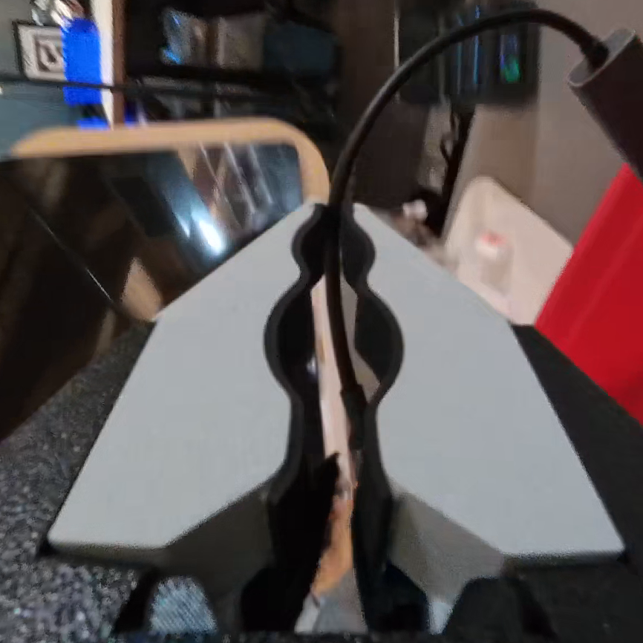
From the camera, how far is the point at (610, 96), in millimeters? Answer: Around 140 mm
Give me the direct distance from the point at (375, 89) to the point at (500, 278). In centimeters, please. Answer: Around 166 cm
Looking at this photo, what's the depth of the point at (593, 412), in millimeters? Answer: Around 81 mm
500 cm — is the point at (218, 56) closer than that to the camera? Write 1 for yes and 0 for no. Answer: 1
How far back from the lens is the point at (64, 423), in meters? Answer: Around 0.08 m
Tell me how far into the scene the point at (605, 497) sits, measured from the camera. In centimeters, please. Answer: Around 7 cm
